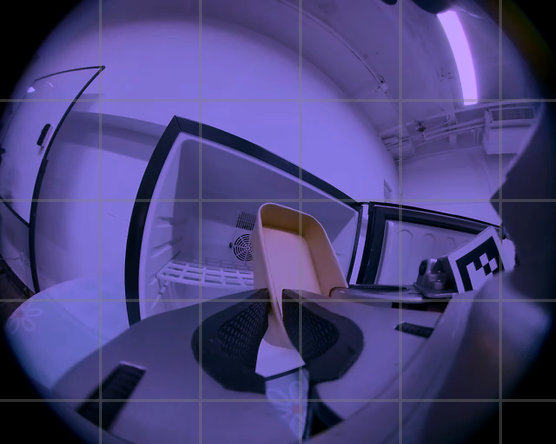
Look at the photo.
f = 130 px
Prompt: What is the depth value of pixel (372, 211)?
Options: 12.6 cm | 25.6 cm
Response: 25.6 cm

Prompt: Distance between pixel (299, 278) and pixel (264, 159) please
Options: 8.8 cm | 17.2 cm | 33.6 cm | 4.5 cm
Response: 17.2 cm

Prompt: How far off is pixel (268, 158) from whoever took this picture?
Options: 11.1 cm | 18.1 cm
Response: 18.1 cm

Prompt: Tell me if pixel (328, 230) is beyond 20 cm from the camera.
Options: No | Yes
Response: Yes

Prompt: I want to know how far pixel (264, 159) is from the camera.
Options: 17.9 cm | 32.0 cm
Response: 17.9 cm

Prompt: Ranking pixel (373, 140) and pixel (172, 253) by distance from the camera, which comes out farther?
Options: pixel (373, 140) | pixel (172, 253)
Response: pixel (373, 140)

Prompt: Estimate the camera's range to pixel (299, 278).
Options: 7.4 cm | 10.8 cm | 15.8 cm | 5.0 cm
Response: 15.8 cm

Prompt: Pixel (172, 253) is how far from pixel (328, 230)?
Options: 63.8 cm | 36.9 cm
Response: 36.9 cm

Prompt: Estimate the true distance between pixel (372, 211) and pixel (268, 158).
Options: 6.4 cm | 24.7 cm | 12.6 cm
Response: 24.7 cm

